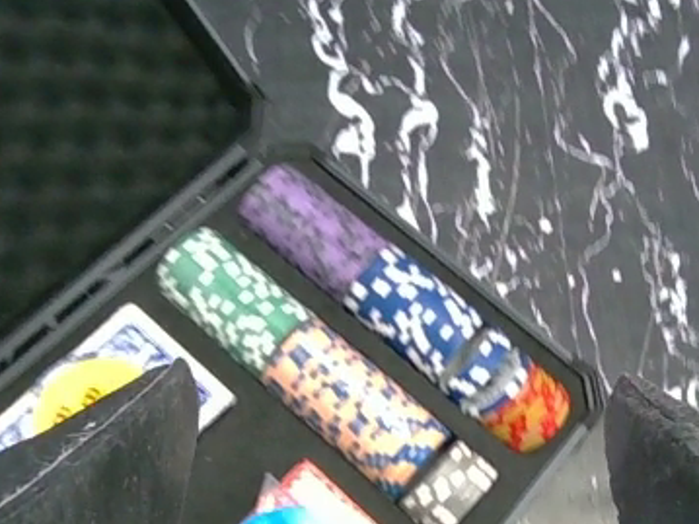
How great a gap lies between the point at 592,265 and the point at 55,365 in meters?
0.284

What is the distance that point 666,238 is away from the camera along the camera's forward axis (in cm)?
47.6

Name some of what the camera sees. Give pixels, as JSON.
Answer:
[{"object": "yellow button", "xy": [84, 388]}]

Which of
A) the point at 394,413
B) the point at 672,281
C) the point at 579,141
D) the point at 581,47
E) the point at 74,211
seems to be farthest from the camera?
the point at 581,47

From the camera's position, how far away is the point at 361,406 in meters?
0.354

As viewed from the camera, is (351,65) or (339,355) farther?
(351,65)

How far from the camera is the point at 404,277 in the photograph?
1.257ft

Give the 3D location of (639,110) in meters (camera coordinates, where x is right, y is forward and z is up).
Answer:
(0.182, 0.517, 0.095)

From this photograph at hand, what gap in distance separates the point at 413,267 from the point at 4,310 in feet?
0.615

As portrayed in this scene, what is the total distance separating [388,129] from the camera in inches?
19.86

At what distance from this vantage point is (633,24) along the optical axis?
54.9 cm

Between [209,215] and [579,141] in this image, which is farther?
[579,141]

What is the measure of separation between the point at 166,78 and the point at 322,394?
0.592 ft

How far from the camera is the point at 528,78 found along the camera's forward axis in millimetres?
525

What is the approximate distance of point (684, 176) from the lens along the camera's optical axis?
495mm

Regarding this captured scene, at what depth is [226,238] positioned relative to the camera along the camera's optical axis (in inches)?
16.13

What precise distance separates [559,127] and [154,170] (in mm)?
242

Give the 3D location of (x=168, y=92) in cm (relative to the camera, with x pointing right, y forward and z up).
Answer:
(-8.9, 42.8, 8.4)
